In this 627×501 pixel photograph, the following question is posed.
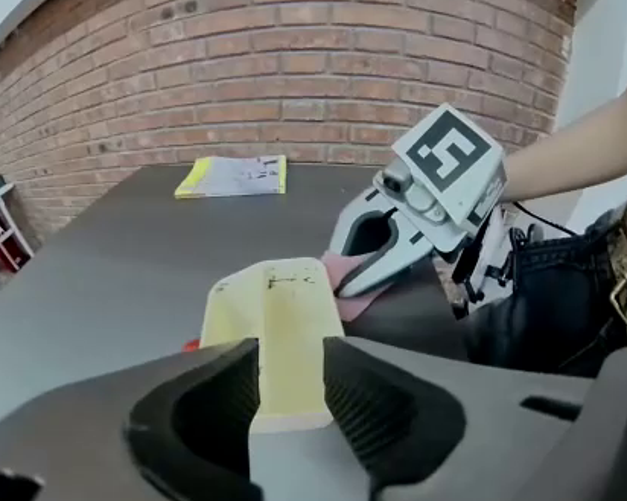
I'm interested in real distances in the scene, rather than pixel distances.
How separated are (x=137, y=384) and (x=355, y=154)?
66.4 centimetres

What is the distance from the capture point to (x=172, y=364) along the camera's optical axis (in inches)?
2.95

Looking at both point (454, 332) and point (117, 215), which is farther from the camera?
point (117, 215)

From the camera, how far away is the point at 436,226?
185 millimetres

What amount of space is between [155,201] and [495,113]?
945 mm

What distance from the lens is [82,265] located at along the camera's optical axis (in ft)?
1.033

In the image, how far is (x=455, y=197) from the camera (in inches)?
5.92

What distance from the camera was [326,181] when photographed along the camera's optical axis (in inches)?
21.25

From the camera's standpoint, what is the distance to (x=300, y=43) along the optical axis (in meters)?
0.426

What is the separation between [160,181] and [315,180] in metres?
0.444

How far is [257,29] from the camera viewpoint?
400 mm

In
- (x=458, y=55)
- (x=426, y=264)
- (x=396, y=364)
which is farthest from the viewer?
(x=458, y=55)

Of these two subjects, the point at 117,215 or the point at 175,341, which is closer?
the point at 175,341

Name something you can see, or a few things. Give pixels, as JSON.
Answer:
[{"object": "box", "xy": [268, 305]}]

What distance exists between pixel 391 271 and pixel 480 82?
64.0cm

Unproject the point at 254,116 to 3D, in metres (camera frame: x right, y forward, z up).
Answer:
(-0.158, 0.554, 0.369)

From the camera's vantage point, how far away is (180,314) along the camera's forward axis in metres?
0.272

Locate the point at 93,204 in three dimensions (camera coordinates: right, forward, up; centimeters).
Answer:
(-61.7, 47.3, 11.4)
